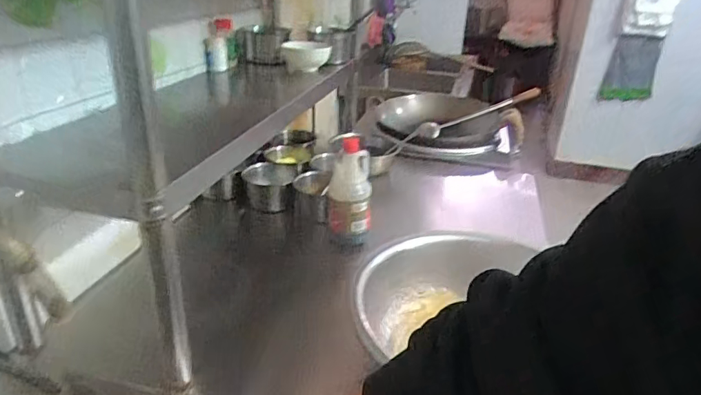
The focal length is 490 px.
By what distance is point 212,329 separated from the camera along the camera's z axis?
1.005 m

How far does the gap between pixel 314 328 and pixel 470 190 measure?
0.623 meters

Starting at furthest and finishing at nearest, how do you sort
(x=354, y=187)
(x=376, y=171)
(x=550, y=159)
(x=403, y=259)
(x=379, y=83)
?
(x=550, y=159) → (x=379, y=83) → (x=376, y=171) → (x=354, y=187) → (x=403, y=259)

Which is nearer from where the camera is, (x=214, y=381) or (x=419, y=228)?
(x=214, y=381)

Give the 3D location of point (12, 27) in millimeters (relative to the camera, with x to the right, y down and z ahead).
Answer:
(-477, -239, 693)

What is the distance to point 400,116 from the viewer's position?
1622 millimetres

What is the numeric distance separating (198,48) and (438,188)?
706 mm

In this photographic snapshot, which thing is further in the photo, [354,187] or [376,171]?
[376,171]

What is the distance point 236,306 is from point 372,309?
0.365 metres

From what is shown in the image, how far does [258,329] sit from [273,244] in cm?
21.3

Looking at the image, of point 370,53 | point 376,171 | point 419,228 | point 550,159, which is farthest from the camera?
point 550,159

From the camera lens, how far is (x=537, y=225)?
5.236ft

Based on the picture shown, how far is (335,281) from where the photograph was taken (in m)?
1.040

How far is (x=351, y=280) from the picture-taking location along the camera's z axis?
1050 millimetres

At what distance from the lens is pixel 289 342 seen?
1.063m

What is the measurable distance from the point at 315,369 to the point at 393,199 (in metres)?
0.477

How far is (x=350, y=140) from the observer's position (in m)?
1.295

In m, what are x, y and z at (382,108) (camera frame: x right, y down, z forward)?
(0.105, -0.291, 1.609)

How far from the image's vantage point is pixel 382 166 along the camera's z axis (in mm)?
1251

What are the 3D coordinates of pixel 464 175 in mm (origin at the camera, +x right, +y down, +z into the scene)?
(319, -63, 1369)

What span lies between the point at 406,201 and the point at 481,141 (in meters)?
0.329

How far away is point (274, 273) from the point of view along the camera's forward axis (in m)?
0.997

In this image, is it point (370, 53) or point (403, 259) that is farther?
point (370, 53)
